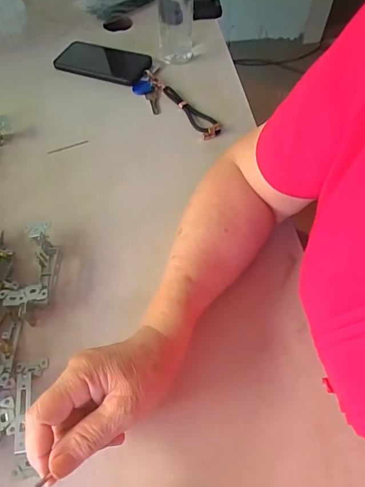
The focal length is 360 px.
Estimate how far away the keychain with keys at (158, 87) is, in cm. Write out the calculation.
Opposite edges: (144, 71), (214, 137)
Actual size across the view ≈ 15.4 cm
Size in the image = √((214 − 144)² + (137 − 71)²) = 96 px
Depth = focal length × actual size / size in the image = 360 × 15.4 / 96 = 57.8 cm
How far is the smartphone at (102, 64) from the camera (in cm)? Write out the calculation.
Opposite edges: (59, 55), (145, 72)
Actual size across the view ≈ 15.6 cm
Size in the image = √((145 − 59)² + (72 − 55)²) = 88 px
Depth = focal length × actual size / size in the image = 360 × 15.6 / 88 = 63.8 cm
